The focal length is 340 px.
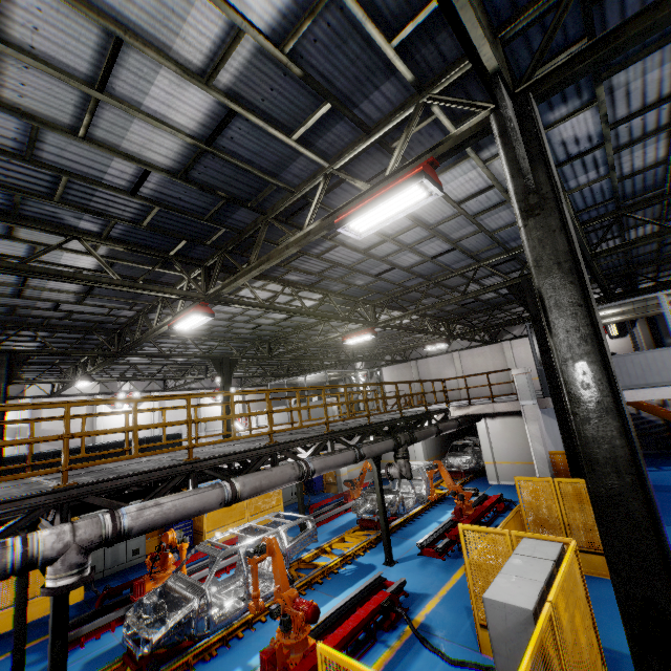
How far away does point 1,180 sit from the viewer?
553 cm

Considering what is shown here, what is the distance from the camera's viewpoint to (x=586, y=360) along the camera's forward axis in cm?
320

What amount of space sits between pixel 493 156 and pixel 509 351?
69.5ft

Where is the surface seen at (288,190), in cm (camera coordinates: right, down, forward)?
(-91, -285, 657)

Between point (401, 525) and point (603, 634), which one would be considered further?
point (401, 525)

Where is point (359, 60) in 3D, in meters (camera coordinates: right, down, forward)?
(0.30, -3.56, 4.34)

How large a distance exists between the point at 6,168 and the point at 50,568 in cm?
602

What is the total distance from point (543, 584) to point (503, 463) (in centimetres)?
1420

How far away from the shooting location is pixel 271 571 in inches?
365

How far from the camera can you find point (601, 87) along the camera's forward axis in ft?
16.9

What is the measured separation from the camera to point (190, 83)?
4348 mm

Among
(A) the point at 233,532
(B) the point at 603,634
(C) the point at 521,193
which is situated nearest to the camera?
(C) the point at 521,193

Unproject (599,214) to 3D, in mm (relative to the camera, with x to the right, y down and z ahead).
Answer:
(7399, -3398, 9414)

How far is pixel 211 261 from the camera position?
29.0 ft

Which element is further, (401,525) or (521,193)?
(401,525)

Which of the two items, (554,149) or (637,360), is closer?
(554,149)

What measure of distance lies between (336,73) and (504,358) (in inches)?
971

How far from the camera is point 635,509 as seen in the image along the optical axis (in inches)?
114

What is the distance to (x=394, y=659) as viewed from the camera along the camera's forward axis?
646 centimetres

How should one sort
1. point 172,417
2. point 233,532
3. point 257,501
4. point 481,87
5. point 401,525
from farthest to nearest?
point 172,417 → point 257,501 → point 401,525 → point 233,532 → point 481,87

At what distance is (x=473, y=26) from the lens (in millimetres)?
2990

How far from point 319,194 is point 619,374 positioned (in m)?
12.1

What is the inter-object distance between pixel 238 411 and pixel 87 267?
1059 inches
